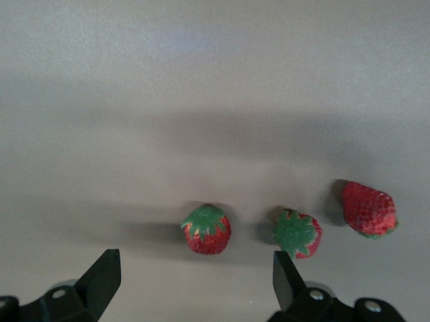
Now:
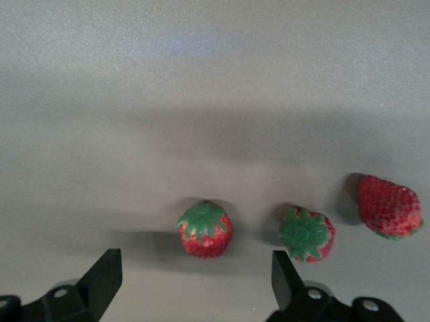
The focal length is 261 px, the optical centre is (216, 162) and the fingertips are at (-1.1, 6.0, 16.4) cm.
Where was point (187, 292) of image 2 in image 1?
[190, 284]
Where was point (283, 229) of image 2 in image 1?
[276, 229]
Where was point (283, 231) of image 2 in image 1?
[275, 231]
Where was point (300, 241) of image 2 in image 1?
[291, 240]
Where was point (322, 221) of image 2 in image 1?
[310, 222]
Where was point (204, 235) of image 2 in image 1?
[206, 234]
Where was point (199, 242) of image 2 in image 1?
[202, 241]
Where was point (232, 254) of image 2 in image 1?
[231, 251]
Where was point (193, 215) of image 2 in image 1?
[196, 217]
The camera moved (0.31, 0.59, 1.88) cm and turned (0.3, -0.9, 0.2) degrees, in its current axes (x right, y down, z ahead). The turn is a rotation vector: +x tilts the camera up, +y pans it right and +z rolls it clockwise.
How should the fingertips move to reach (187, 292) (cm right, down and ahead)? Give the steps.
Match in image 1: (190, 284)
Lens distortion: small
Corrected for the turn = (190, 284) rotated by (-0.3, 0.9, -0.2) degrees = (195, 286)
Parallax in x = 195 - 187 = 8 px, too small to triangulate
Depth by eye ~ 18.2 cm
Right of the camera ~ -2.1 cm
Down from the camera ~ 9.2 cm
From the fingertips = (right, down, depth) - fingertips = (-2.1, 9.2, 18.2) - (-1.1, 6.0, 16.4) = (-1.0, 3.2, 1.8) cm
Is that point where the fingertips would close? no
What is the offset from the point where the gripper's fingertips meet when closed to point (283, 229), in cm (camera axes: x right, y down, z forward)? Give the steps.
Match in image 1: (276, 229)
Lens distortion: small
Corrected for the turn = (276, 229) rotated by (-0.3, 0.9, -0.2) degrees = (281, 230)
Parallax in x = 281 - 283 = -2 px, too small to triangulate
Depth by eye ~ 15.2 cm
Right of the camera = (x - centre x) * depth / focal length = (283 - 216) * 15.2 / 261 = 3.9 cm
Down from the camera = (y - centre y) * depth / focal length = (229 - 162) * 15.2 / 261 = 3.9 cm
From the fingertips = (right, down, depth) - fingertips = (3.9, 3.9, 15.2) - (-1.1, 6.0, 16.4) = (5.0, -2.1, -1.2) cm
Is that point where the fingertips would close? no
